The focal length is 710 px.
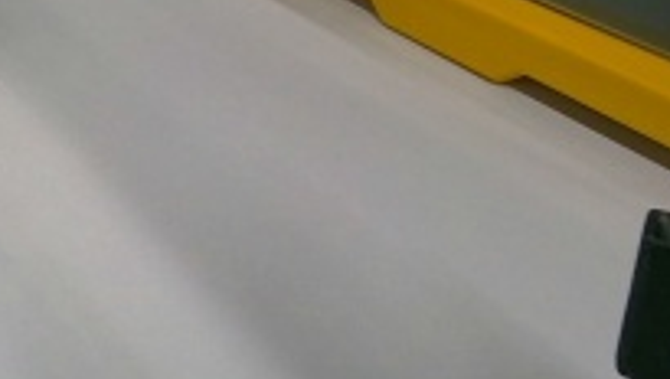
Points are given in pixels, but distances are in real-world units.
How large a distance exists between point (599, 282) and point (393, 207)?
2.06 inches

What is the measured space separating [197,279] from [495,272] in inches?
2.90

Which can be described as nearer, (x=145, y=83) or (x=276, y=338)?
(x=276, y=338)

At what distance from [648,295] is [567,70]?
13.7cm

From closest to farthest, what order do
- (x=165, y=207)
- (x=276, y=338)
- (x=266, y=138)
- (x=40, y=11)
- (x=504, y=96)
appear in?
(x=276, y=338) < (x=165, y=207) < (x=266, y=138) < (x=504, y=96) < (x=40, y=11)

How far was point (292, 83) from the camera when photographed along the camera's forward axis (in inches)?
9.36

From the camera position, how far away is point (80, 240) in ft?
0.602

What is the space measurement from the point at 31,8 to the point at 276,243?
0.155 meters

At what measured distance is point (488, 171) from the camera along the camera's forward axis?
21.3cm

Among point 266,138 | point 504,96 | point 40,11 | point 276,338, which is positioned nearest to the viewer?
point 276,338

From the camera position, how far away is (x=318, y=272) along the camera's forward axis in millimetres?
182

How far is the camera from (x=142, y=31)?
0.840 ft

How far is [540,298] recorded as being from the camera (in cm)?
18.2

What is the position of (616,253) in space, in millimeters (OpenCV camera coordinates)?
(69, 16, 194)

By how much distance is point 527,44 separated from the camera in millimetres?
226

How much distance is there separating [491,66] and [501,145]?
0.032 m

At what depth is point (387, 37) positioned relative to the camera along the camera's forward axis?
0.259 m

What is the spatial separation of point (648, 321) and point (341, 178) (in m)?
0.117

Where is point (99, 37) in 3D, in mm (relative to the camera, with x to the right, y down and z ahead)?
(-87, -56, 251)

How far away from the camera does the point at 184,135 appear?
0.216 m

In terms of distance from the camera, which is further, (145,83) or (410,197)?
(145,83)

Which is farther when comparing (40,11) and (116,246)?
(40,11)

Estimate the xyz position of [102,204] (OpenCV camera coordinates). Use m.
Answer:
(-0.065, 0.004, 0.193)
